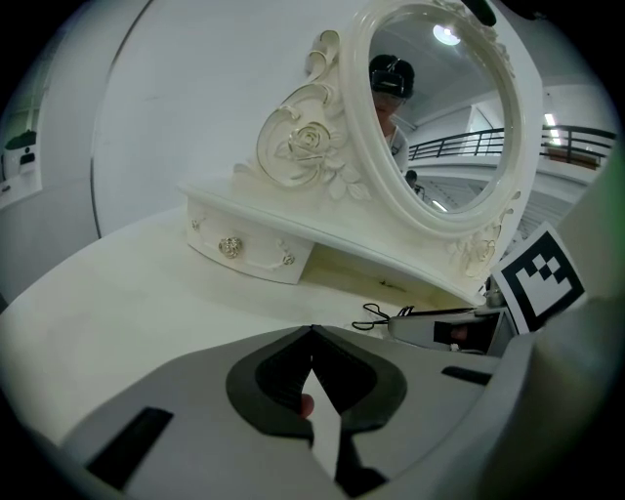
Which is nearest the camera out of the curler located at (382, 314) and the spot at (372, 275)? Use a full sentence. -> Weighing the curler located at (382, 314) against the spot at (372, 275) for camera distance, the nearer is the curler located at (382, 314).
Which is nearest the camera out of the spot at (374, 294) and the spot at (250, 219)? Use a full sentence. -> Weighing the spot at (374, 294) against the spot at (250, 219) for camera distance, the nearer is the spot at (250, 219).
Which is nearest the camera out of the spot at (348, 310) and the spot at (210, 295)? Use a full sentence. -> Weighing the spot at (348, 310) against the spot at (210, 295) for camera distance, the nearer is the spot at (210, 295).
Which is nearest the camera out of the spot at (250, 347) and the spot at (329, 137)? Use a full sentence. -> Weighing the spot at (250, 347) against the spot at (329, 137) for camera distance, the nearer is the spot at (250, 347).
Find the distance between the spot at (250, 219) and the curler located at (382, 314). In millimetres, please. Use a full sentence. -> The vector from the spot at (250, 219) to the curler located at (382, 314) has a length of 221 mm.
